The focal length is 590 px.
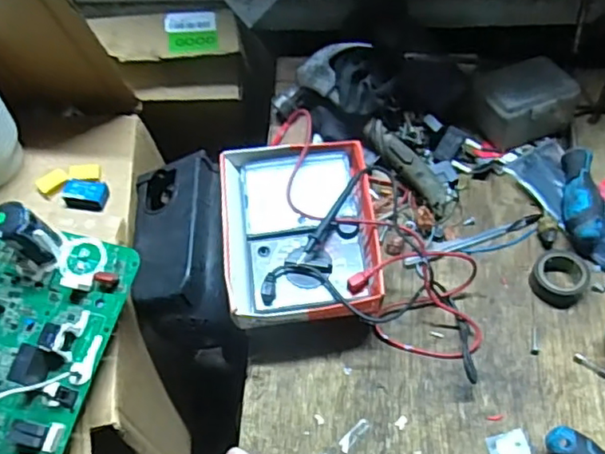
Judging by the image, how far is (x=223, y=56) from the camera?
26.15 inches

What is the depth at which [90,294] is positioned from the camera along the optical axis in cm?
46.5

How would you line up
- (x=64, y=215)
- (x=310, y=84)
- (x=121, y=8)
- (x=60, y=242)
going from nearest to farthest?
(x=60, y=242), (x=64, y=215), (x=310, y=84), (x=121, y=8)

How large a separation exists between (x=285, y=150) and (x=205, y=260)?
0.127 m

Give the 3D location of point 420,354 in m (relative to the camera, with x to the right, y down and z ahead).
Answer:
(0.105, 0.115, 0.512)

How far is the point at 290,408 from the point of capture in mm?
489

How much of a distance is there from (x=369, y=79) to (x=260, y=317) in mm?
274

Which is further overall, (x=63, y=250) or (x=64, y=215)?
(x=64, y=215)

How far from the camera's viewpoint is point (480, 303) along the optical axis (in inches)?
21.08

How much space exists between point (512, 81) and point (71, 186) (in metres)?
0.458

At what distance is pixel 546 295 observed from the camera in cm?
53.0

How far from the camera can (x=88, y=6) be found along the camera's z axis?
2.371 feet

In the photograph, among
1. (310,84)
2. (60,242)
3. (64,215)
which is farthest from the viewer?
(310,84)

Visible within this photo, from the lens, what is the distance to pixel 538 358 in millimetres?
498

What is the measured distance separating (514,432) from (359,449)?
12.8cm

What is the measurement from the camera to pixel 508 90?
643 millimetres

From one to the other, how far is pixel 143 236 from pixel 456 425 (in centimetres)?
33.0

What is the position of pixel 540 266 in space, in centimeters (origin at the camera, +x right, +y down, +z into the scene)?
(22.0, 3.8, 53.4)

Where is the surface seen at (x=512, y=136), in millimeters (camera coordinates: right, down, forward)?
(222, -92, 631)

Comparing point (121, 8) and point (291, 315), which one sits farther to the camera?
point (121, 8)

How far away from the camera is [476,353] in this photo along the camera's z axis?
1.657 ft

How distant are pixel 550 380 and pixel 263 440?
250 millimetres

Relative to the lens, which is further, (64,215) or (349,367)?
(64,215)
